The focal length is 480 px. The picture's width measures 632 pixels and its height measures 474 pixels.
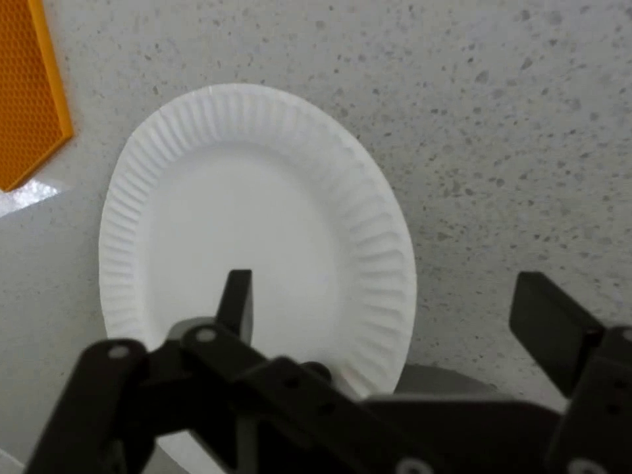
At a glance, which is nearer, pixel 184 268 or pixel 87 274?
pixel 184 268

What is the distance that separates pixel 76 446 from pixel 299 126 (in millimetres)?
196

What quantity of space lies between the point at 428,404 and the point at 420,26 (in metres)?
0.17

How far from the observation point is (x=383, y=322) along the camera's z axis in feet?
0.82

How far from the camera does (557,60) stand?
202 millimetres

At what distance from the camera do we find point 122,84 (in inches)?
11.43

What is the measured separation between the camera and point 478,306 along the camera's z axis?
262mm

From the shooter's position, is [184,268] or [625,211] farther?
[184,268]

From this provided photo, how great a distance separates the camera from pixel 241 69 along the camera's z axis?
25.7 cm

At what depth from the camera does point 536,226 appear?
233 mm

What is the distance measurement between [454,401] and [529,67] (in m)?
0.16

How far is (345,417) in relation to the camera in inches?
3.23

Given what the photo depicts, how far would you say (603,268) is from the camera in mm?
229

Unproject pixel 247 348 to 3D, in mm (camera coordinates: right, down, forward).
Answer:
(-16, 26, 110)

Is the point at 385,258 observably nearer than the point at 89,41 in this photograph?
Yes

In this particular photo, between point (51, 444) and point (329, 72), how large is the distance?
0.671 ft

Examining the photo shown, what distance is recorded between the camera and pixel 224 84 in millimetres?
264

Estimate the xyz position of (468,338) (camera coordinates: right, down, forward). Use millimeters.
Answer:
(84, 56, 273)

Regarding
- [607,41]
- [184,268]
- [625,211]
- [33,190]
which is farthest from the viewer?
[33,190]

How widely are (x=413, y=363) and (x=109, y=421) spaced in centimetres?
23.4

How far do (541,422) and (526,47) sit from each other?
6.51 inches

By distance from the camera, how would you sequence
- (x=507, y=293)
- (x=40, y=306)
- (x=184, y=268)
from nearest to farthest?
(x=507, y=293), (x=184, y=268), (x=40, y=306)

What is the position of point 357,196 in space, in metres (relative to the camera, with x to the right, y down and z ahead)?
(0.020, -0.020, 0.245)
